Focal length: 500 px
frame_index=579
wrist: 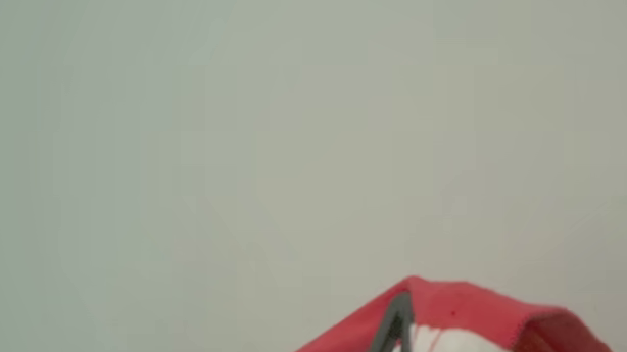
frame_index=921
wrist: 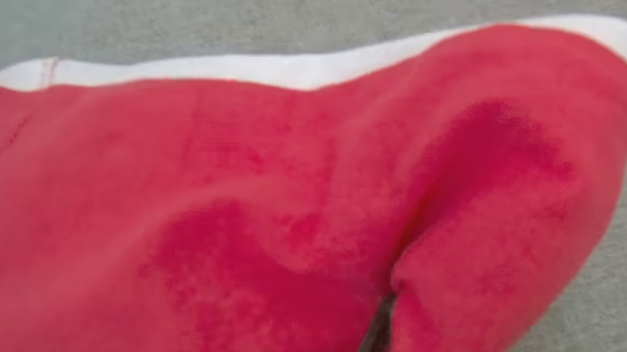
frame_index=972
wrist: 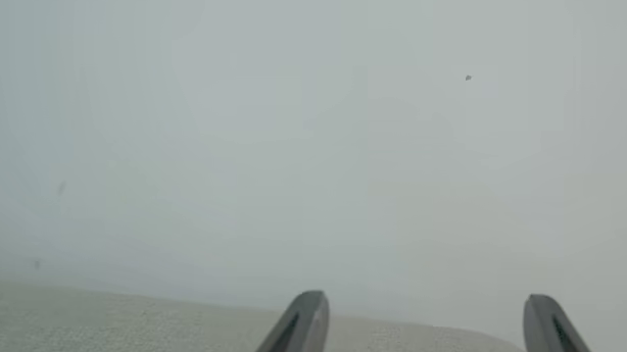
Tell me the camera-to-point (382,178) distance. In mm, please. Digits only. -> 547
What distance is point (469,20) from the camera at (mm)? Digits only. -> 485
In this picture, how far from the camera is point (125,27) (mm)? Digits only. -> 502
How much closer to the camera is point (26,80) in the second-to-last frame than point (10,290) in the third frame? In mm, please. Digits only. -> 167
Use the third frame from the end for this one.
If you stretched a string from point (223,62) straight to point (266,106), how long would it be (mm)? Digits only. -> 40
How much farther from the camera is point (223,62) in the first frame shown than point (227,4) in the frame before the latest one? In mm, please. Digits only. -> 144
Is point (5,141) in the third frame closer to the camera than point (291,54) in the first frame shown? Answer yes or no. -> No.
